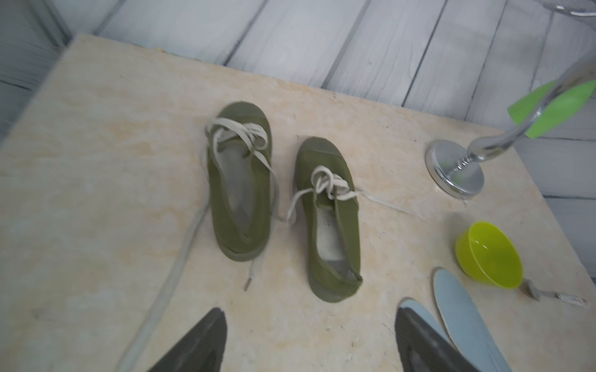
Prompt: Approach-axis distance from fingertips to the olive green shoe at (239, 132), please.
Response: 0.209 meters

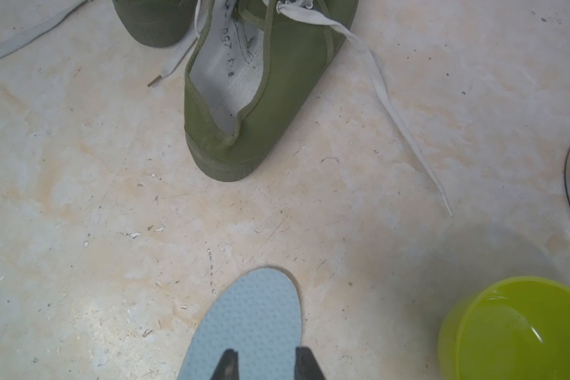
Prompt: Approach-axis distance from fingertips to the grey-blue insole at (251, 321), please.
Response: 0.095 meters

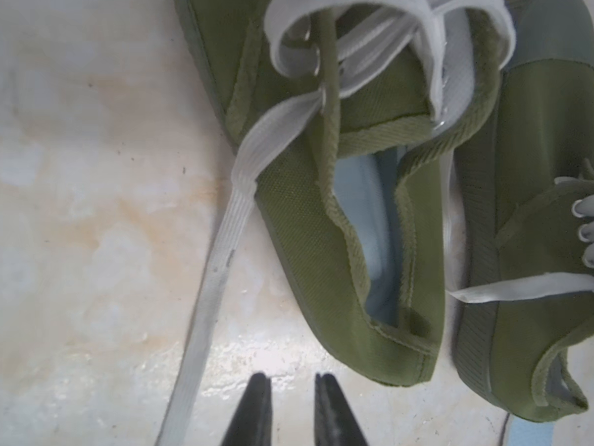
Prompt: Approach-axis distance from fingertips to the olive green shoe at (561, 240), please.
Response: 0.080 meters

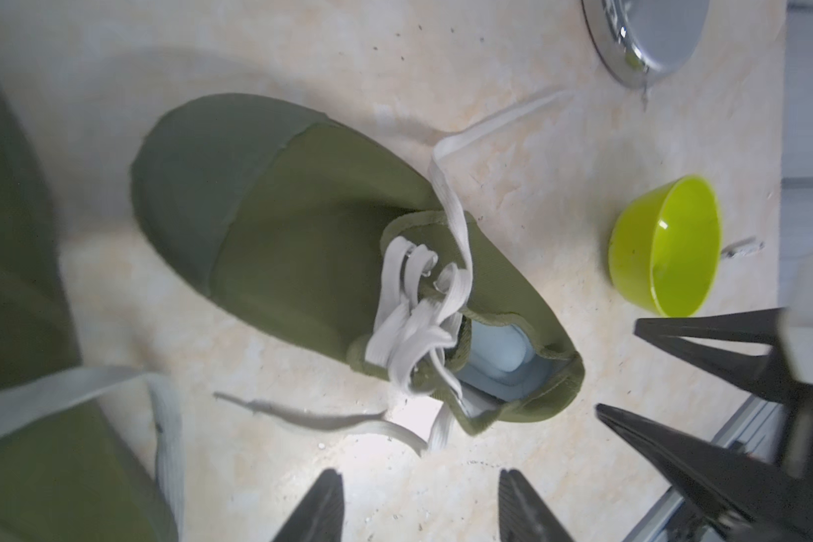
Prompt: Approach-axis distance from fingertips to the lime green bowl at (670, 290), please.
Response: 0.204 meters

